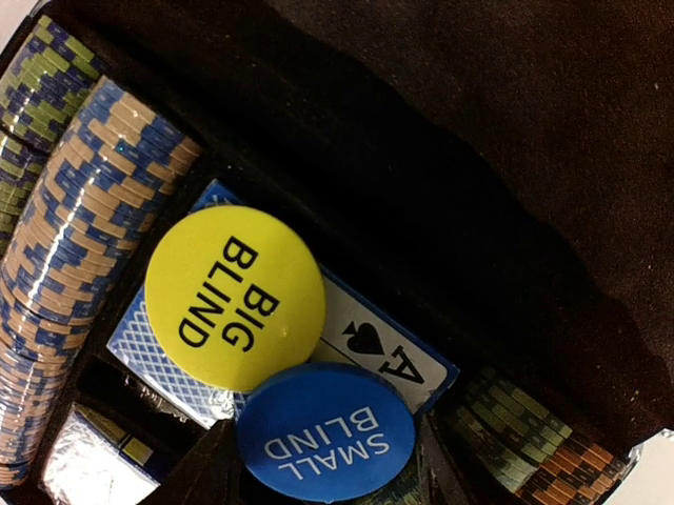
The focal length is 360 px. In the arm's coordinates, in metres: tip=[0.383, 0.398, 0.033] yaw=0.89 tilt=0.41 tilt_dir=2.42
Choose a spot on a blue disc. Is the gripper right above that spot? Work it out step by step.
Blue disc: at (325, 430)
Going straight down, the gripper lands at: (327, 437)
Error right in the picture ≈ 0.000 m
Error up in the picture ≈ 0.005 m
Picture right, in the arm's axes = (cos(yaw), sin(yaw)) = (cos(0.89), sin(0.89)) = (0.629, 0.777)
Picture up, in the arm's axes = (-sin(yaw), cos(yaw)) = (-0.777, 0.629)
Move = error right × picture right + error up × picture up = 0.000 × (0.629, 0.777) + 0.005 × (-0.777, 0.629) = (-0.004, 0.003) m
New position = tip + move = (0.383, 0.398) + (-0.004, 0.003) = (0.379, 0.401) m
Distance to move = √((-0.004)² + 0.003²) = 0.005 m
Lined up (within 0.02 m)? 0.005 < 0.02, so yes
